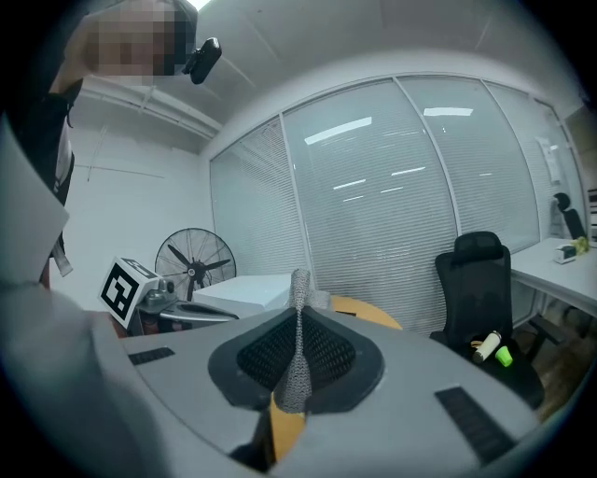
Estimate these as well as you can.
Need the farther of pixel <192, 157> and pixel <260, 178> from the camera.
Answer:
Pixel <192, 157>
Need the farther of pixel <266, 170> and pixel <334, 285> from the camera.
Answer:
Pixel <266, 170>
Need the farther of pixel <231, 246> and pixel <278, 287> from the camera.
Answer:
Pixel <231, 246>
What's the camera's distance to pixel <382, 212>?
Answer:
0.837 meters
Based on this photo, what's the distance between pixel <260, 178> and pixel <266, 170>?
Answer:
0.092 meters
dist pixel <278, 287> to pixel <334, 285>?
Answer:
0.650 meters
